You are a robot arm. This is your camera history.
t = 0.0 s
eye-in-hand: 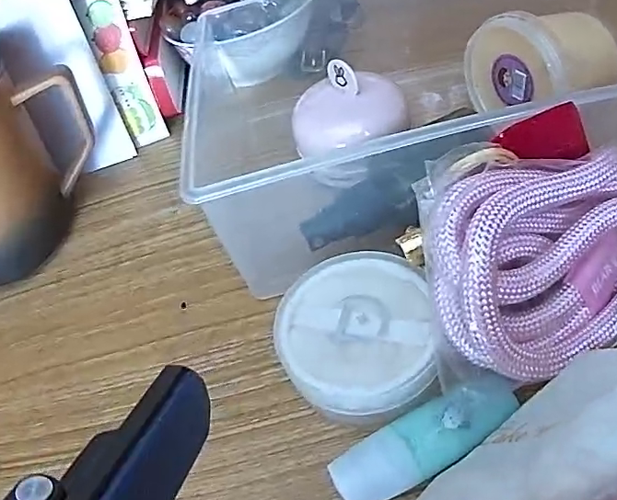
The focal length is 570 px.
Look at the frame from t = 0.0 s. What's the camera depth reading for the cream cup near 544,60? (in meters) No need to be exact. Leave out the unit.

0.23

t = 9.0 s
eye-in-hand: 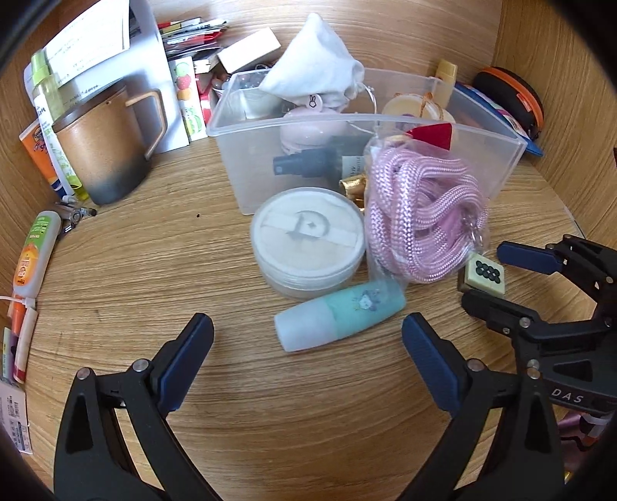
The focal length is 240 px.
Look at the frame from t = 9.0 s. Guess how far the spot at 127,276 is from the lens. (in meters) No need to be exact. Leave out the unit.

0.14

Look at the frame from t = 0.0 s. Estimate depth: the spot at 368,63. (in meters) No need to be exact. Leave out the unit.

0.35

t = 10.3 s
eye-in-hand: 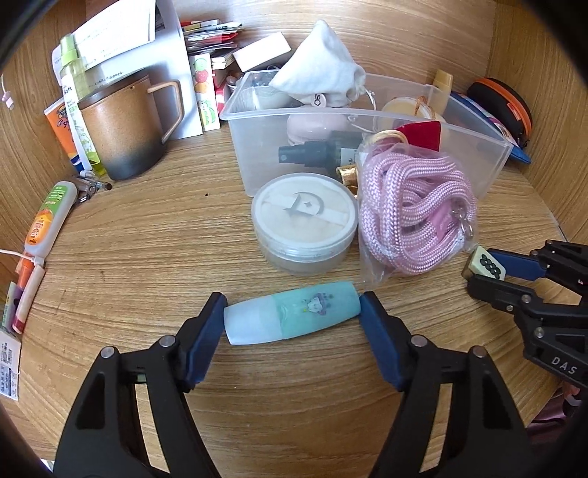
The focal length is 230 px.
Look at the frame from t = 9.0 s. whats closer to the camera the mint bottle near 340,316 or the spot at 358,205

mint bottle near 340,316

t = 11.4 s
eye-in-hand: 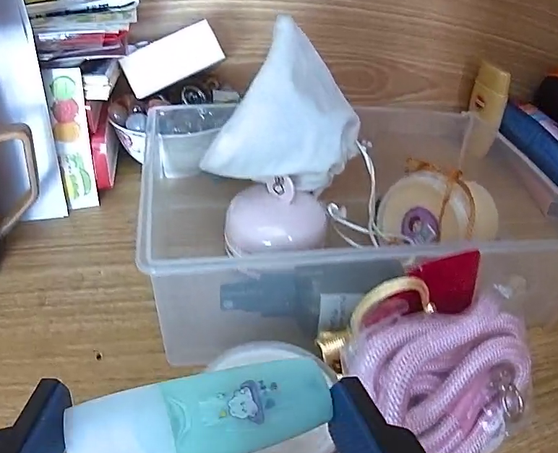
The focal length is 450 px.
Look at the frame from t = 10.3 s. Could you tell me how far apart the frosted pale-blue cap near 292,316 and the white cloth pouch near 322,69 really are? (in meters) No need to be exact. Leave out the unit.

0.20

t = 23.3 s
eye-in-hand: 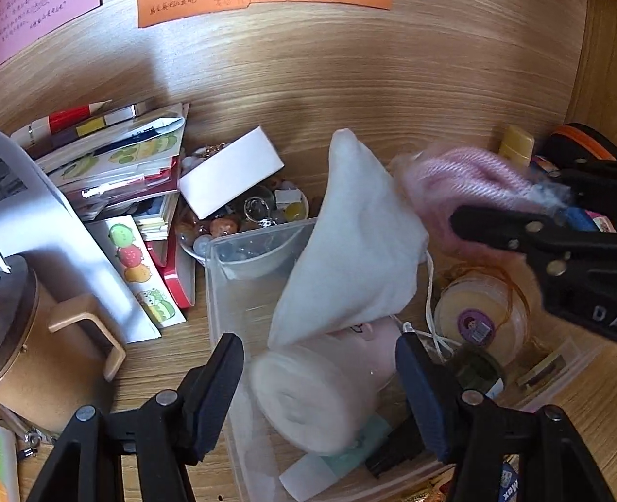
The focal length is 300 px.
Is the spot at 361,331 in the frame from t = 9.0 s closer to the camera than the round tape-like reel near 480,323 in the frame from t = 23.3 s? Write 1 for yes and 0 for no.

1

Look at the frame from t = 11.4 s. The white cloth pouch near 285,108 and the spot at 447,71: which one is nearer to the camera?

white cloth pouch near 285,108

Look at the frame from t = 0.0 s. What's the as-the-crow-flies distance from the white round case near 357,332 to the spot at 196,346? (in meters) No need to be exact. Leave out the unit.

0.09

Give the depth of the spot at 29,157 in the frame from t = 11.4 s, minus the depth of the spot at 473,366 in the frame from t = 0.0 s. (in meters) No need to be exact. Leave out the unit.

0.04

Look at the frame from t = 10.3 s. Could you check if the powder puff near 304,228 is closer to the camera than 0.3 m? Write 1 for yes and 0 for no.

1

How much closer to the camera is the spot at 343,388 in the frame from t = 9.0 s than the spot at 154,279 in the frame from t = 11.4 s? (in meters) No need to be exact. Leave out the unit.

0.06

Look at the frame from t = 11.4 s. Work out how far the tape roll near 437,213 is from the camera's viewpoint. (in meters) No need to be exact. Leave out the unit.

0.24

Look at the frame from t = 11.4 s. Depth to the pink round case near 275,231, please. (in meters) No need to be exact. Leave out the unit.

0.25

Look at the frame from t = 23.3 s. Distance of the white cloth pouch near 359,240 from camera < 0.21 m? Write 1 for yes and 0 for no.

1

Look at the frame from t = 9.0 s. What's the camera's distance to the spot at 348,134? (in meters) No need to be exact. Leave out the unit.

0.13

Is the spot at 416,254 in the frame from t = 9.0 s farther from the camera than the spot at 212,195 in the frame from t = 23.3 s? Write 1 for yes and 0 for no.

0

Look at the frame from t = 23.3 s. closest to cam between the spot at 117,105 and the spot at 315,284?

spot at 315,284

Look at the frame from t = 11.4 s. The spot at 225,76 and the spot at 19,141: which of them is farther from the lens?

spot at 225,76

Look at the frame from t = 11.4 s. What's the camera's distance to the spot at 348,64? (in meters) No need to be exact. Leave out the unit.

0.41

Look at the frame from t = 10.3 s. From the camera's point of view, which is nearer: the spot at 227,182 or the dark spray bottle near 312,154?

dark spray bottle near 312,154

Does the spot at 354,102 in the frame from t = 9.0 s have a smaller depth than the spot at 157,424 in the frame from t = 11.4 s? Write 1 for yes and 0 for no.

0

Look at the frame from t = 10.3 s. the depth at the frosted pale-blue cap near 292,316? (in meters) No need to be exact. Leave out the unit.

0.11

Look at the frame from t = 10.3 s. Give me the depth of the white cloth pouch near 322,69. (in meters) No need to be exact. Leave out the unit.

0.16

